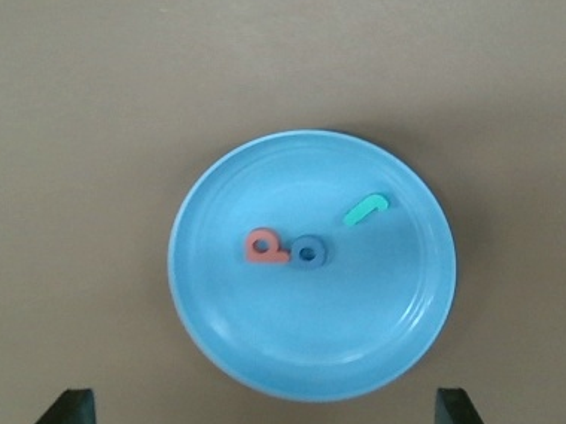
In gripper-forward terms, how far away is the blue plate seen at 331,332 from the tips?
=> 25.2 centimeters
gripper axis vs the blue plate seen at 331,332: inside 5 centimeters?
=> no
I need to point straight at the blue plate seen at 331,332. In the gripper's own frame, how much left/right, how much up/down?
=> 3.0 centimeters to the right / 6.9 centimeters down
